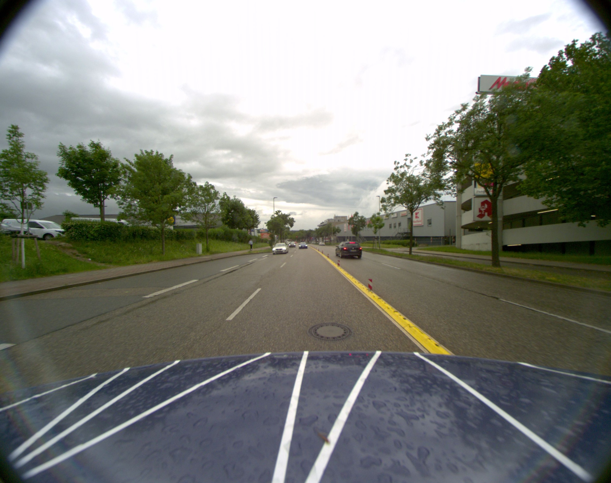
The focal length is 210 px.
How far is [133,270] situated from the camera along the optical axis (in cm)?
1226

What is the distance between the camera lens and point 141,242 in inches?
807

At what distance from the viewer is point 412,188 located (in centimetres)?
1860

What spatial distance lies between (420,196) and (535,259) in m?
9.05

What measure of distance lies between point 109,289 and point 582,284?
672 inches

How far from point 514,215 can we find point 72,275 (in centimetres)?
3423

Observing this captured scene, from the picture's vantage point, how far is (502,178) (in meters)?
10.3

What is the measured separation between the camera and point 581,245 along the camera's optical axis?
62.5 ft

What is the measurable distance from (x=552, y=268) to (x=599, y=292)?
27.2 ft

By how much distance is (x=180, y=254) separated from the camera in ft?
74.0

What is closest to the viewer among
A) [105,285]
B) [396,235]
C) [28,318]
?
[28,318]

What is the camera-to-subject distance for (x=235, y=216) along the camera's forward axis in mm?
54442

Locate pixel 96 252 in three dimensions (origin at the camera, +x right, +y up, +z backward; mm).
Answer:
(-14560, -586, -14840)

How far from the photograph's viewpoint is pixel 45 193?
1028 centimetres

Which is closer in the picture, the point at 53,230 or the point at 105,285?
the point at 105,285

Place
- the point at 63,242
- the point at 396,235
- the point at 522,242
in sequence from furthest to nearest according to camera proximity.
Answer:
the point at 396,235, the point at 522,242, the point at 63,242

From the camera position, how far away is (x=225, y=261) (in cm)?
1929

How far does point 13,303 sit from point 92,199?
15.2 m

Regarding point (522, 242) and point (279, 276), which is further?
point (522, 242)

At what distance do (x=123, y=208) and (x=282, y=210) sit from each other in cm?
3905

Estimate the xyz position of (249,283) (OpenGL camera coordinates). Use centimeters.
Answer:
(-244, -166, -906)

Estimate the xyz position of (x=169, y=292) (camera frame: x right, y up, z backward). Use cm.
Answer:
(-504, -178, -790)

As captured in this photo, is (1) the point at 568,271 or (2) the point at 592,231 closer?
(1) the point at 568,271
